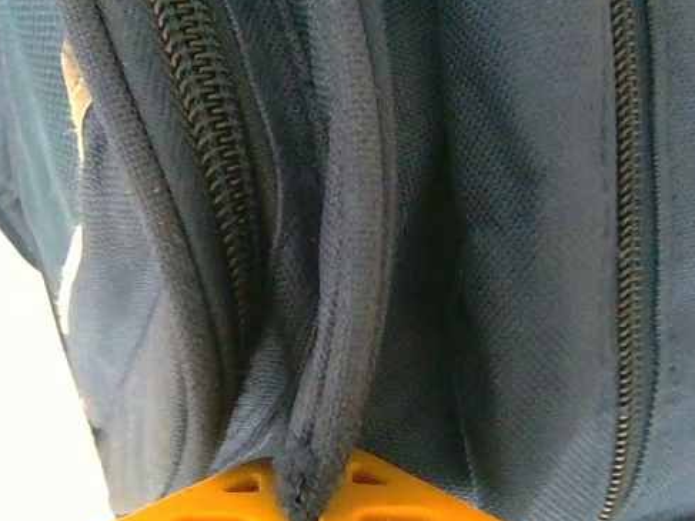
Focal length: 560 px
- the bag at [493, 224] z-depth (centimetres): 9.6
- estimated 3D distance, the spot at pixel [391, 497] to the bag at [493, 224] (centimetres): 4.7
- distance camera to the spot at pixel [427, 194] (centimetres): 9.8
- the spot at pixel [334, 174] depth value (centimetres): 7.4
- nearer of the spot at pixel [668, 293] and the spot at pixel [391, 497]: spot at pixel [391, 497]
